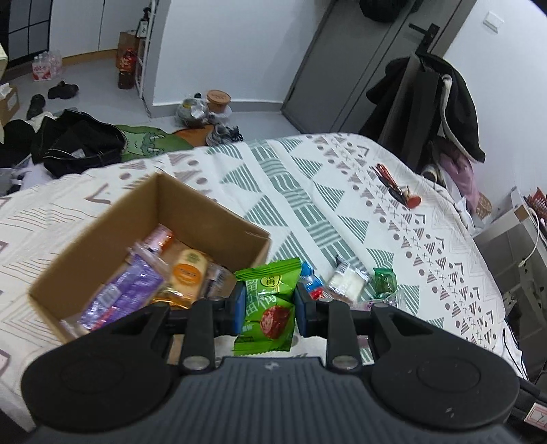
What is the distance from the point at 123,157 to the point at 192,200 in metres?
0.936

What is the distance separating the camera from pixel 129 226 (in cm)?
26.0

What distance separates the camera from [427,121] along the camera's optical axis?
1.998 ft

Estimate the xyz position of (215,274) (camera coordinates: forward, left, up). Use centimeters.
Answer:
(29.0, 6.5, -5.5)

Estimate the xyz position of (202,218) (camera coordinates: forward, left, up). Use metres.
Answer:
(0.281, 0.078, 0.011)

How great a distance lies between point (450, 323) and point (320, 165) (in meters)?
0.439

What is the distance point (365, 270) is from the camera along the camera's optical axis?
0.400 metres

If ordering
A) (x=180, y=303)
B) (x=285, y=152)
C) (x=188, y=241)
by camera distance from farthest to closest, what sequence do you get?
(x=285, y=152), (x=188, y=241), (x=180, y=303)

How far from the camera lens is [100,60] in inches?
57.32

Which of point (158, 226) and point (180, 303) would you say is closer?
point (180, 303)

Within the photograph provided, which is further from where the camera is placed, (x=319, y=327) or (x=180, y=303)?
(x=180, y=303)

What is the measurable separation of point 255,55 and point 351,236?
4.276 ft

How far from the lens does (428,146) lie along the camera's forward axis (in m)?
0.807

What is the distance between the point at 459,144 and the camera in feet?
2.117

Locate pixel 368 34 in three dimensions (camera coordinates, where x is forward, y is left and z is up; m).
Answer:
(1.006, -0.523, 1.041)

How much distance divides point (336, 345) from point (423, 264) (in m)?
0.495

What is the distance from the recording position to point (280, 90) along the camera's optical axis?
1.550 m

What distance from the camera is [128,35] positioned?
118.4 cm

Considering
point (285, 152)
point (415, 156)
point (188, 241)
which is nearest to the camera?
point (188, 241)

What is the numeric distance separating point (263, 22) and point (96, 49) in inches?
62.33

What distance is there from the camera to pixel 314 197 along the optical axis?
0.475m

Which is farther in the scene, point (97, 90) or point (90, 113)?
point (97, 90)

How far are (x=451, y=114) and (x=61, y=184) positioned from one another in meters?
1.037
